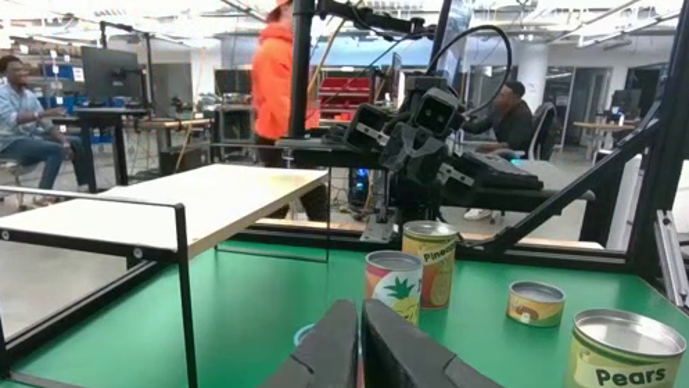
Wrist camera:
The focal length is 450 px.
What's the distance from the claw tips to the can at (627, 348)? Tell me briefly.
=> About 29.2 cm.
